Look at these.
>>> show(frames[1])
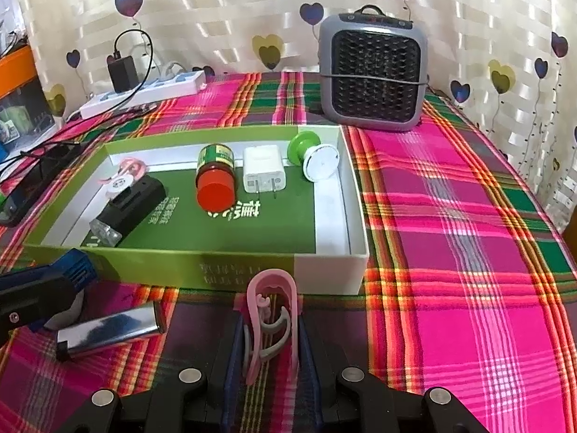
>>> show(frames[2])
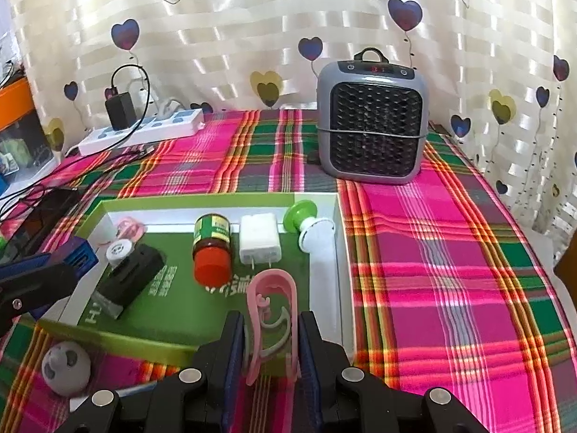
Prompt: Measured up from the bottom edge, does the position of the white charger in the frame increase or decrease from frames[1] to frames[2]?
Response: decrease

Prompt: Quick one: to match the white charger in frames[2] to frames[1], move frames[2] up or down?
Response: up

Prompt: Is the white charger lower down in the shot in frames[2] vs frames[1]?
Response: yes

